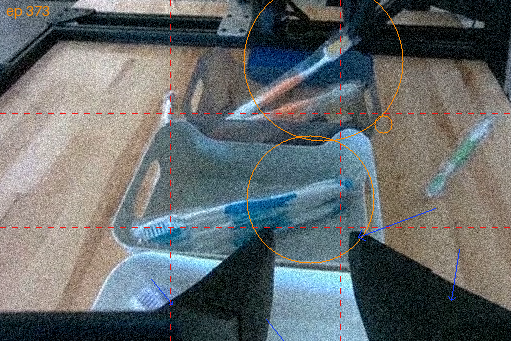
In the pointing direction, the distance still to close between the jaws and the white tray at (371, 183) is 15.6 cm.
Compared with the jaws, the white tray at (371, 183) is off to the right.
